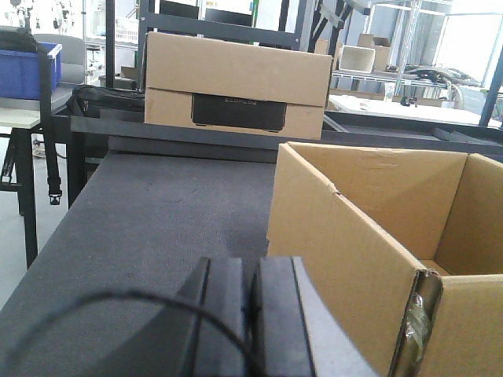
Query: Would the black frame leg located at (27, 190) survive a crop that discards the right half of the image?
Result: yes
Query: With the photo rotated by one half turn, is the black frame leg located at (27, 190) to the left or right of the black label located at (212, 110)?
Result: right
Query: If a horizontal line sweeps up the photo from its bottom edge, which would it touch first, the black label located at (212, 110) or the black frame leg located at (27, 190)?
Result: the black frame leg
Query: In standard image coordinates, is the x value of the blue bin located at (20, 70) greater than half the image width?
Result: no
